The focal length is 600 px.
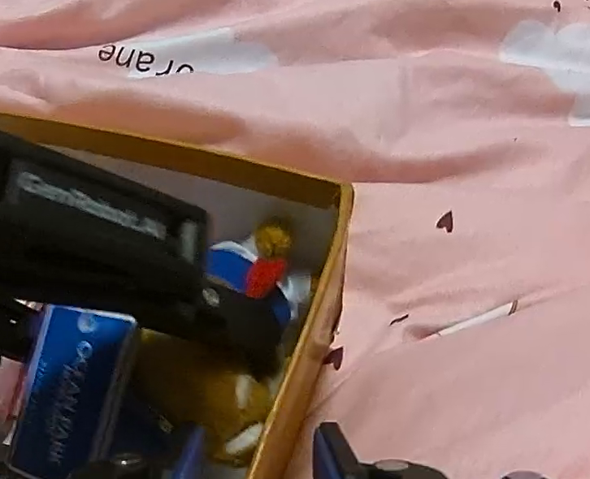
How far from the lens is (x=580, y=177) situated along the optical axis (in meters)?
0.393

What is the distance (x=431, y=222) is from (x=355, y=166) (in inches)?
2.36

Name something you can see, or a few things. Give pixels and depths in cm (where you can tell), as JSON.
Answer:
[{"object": "plush", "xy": [223, 387], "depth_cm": 17.7}, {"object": "pink duvet", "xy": [557, 168], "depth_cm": 39.5}, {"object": "box", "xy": [313, 314]}]

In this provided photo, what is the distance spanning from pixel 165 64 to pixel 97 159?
240 mm

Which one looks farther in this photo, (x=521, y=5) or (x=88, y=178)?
(x=521, y=5)

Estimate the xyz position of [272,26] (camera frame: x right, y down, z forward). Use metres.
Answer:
(-0.016, -0.168, 0.460)

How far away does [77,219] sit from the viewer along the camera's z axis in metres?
0.119

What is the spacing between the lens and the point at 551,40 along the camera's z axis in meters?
0.481

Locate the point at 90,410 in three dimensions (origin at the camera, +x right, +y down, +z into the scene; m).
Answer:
(-0.064, 0.053, 0.178)

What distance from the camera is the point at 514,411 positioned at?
0.204 metres

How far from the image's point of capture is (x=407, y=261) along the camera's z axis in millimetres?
333

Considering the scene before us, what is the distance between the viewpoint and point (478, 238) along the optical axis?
0.341 meters

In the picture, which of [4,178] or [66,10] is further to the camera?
[66,10]

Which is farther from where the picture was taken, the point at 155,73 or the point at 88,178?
the point at 155,73

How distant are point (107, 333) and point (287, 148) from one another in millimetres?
213

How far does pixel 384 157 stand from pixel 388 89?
6.0 cm

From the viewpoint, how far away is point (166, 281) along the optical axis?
138 mm

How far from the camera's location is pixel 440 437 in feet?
0.686
